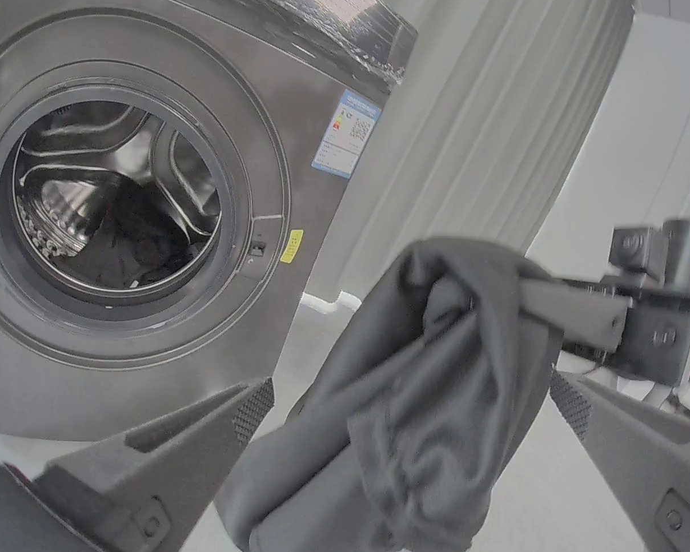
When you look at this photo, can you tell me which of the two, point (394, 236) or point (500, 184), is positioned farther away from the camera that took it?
point (500, 184)

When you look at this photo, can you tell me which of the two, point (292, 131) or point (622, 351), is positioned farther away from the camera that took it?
point (292, 131)

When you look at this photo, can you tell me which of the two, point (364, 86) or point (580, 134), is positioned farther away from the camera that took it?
point (580, 134)

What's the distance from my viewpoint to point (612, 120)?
1.530 m

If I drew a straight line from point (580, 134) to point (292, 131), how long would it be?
2.394 m

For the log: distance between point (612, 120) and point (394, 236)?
2.179 m

